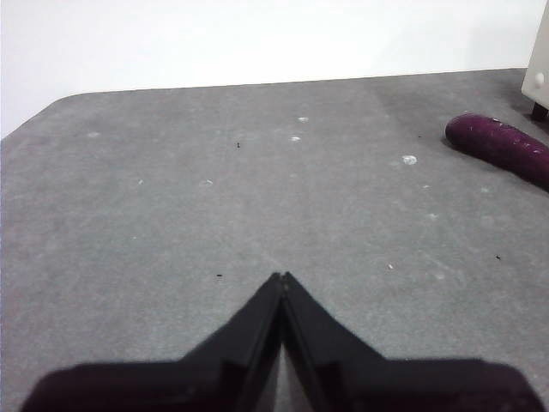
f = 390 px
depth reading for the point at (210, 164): 46.0 cm.
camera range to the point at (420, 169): 42.5 cm.
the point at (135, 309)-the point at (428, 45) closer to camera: The point at (135, 309).
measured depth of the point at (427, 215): 35.6 cm.
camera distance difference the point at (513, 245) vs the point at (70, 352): 6.6 cm.
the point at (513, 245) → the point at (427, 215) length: 7.1 cm.
